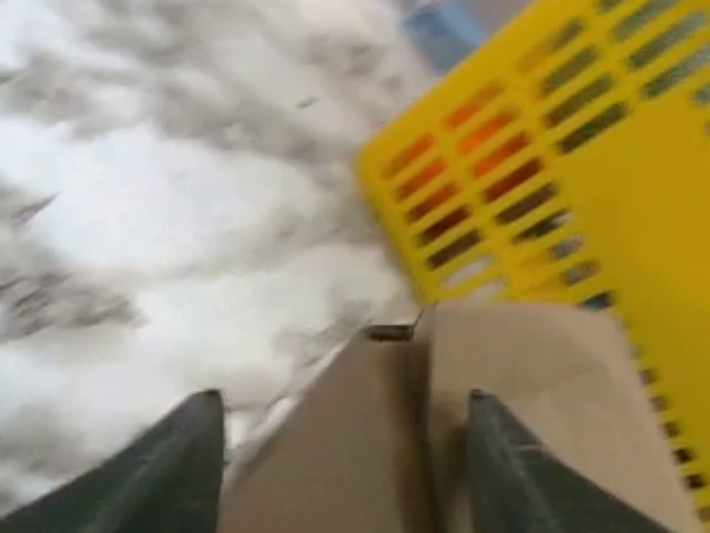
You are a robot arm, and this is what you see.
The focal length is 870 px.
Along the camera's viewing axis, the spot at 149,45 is 36 cm out.
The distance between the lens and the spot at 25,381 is 26 cm.
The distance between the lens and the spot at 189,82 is 36 cm.
